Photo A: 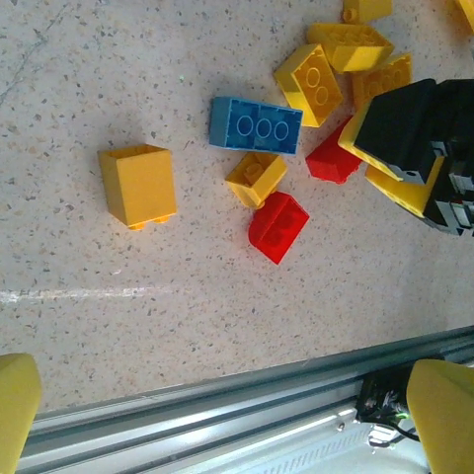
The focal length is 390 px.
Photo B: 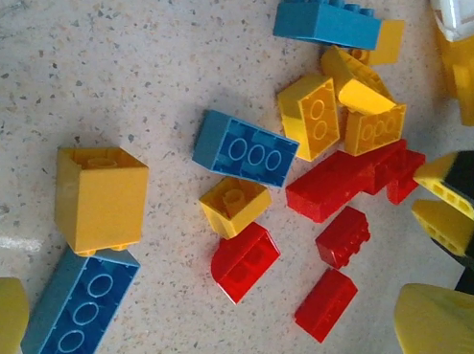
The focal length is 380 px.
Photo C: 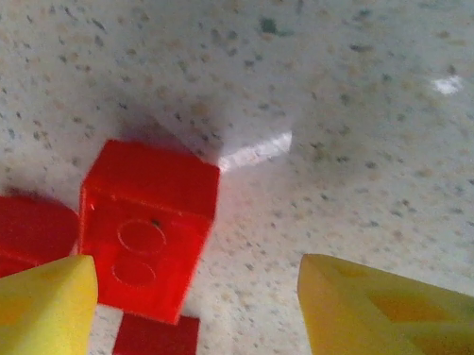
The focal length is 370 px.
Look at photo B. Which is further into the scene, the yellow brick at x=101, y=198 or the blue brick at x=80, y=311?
blue brick

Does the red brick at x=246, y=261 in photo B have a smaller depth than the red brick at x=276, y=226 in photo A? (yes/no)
Yes

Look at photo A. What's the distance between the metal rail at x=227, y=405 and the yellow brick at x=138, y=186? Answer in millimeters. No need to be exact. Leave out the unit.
241

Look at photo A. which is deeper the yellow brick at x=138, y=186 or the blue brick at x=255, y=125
blue brick

